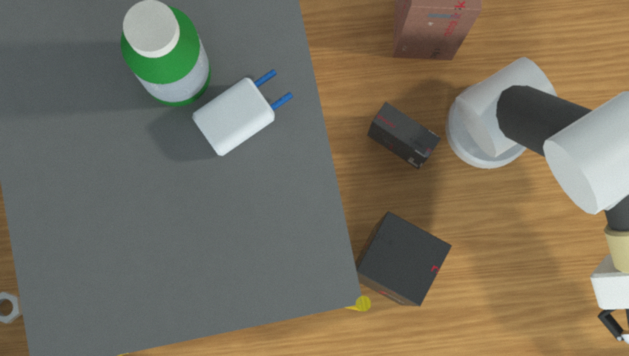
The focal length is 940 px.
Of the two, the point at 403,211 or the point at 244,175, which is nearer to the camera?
the point at 244,175

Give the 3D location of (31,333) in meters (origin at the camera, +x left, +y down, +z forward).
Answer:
(0.185, 0.102, 0.618)

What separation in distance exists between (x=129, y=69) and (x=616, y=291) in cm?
57.9

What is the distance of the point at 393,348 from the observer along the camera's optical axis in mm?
1115

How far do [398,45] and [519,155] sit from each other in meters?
0.193

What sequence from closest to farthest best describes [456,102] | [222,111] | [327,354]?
[222,111] < [456,102] < [327,354]

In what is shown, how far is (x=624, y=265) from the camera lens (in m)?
0.950

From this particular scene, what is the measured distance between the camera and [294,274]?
0.624 meters

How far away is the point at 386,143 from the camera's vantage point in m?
1.119

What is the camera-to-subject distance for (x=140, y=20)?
20.91 inches

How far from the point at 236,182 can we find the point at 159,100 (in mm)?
75

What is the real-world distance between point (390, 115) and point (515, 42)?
0.217 m

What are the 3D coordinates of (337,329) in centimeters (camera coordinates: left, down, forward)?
(-2.8, 18.0, 111.7)

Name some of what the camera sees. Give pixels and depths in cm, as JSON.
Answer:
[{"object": "bottle", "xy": [165, 53], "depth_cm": 54.0}, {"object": "box", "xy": [400, 260], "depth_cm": 93.5}]

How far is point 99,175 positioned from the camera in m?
0.632

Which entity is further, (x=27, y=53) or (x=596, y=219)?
(x=596, y=219)

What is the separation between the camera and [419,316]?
1120 mm

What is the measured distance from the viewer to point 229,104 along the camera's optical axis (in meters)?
0.614
